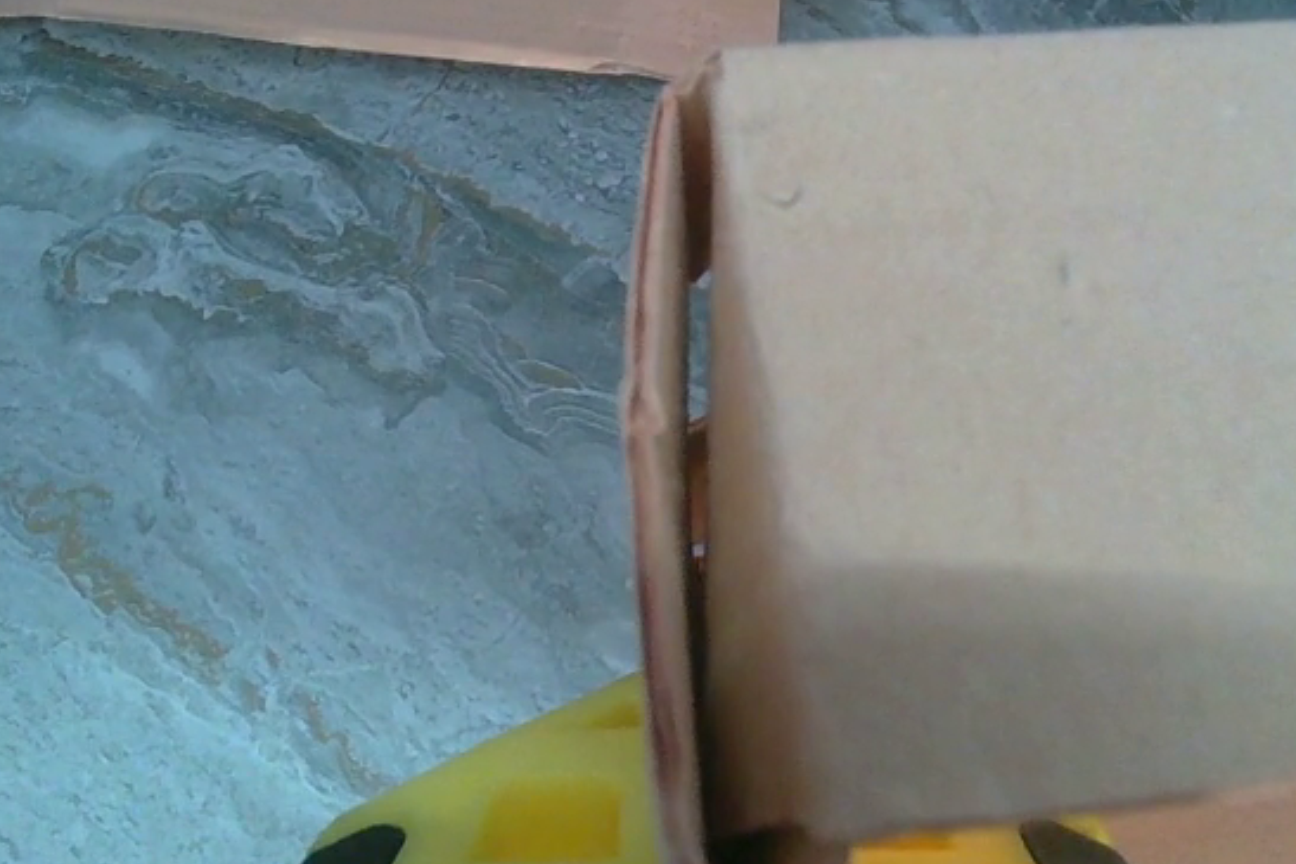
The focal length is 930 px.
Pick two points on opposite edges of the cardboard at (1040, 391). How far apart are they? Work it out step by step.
Actual size ≈ 4.6 cm
Opposite edges: (1023, 37), (1061, 810)
Apparent size = √((1061 - 1023)² + (810 - 37)²) = 774 px
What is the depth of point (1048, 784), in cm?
4.5
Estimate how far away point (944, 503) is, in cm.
5.0
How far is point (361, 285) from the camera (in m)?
0.24
